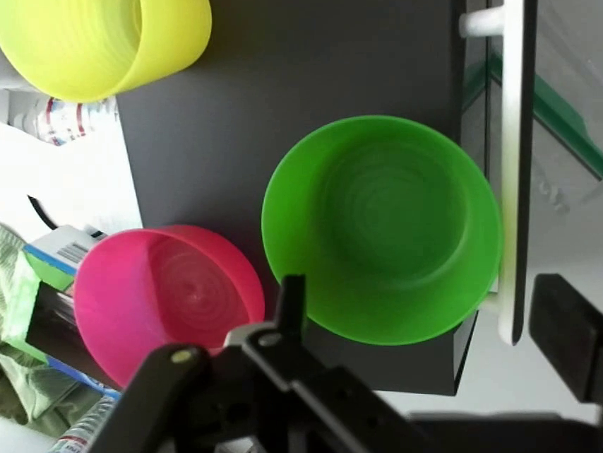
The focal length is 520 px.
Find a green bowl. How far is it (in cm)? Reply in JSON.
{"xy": [384, 225], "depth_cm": 30.0}
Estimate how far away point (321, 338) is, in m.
0.347
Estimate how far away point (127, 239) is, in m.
0.301
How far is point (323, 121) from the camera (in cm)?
29.0
